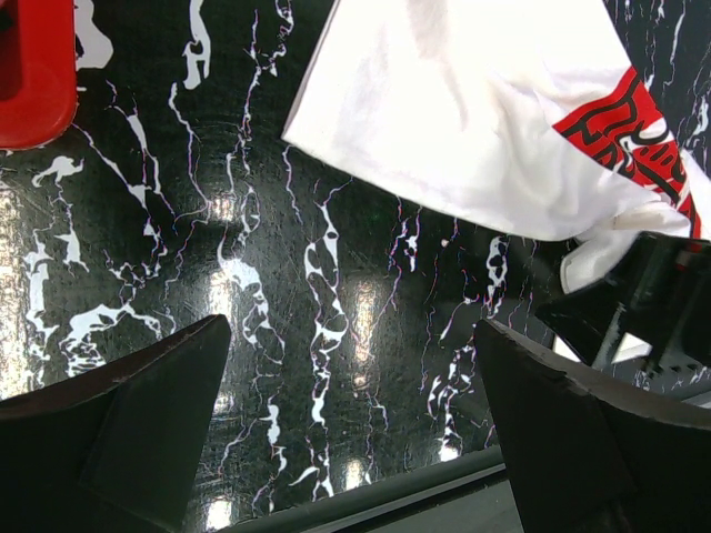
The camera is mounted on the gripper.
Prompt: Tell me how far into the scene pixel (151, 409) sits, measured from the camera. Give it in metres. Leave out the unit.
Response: 0.094

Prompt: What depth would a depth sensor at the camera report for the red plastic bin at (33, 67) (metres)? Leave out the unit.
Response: 0.134

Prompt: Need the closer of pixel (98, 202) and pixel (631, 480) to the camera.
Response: pixel (631, 480)

